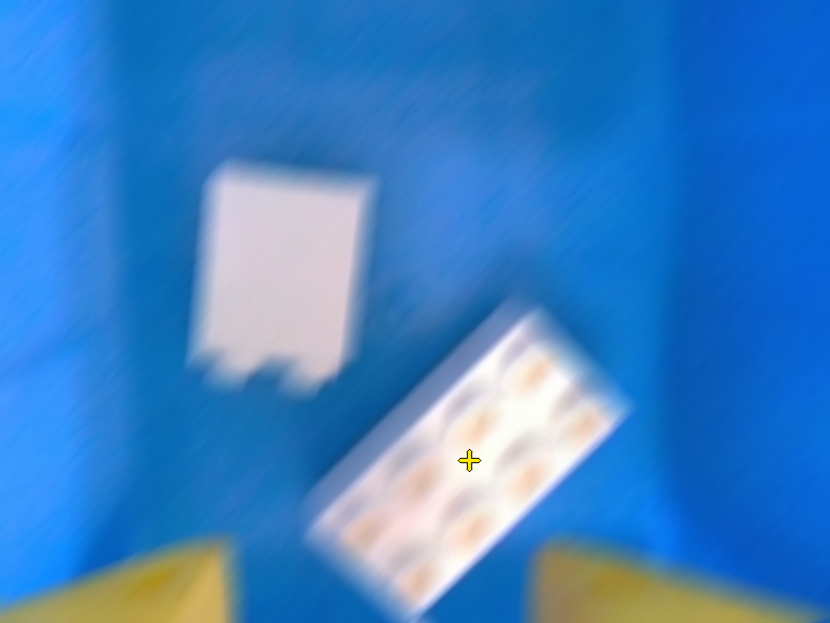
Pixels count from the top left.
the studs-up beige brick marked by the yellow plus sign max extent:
2.5 inches
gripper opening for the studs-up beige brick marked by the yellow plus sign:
1.4 inches
